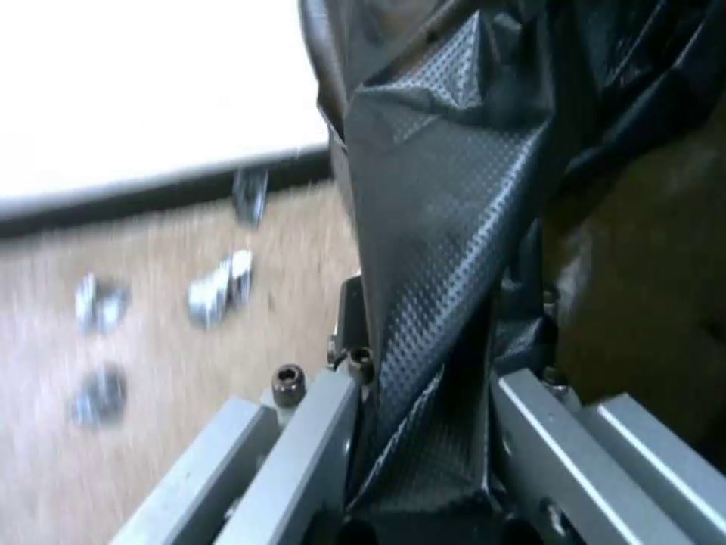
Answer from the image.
farther of the point at (222, 38) and the point at (184, 268): the point at (184, 268)
the point at (154, 222) distance from lens: 54.0 cm
estimated 3D distance, the point at (308, 229) to the point at (222, 38): 21.0 cm
the point at (183, 342) distance to camera: 46.1 cm
the point at (159, 53) camera distance: 40.9 cm
the point at (308, 229) camera distance: 53.9 cm
Euclidean the point at (183, 342)–the point at (184, 268): 8.7 cm
depth of the point at (324, 307): 48.4 cm
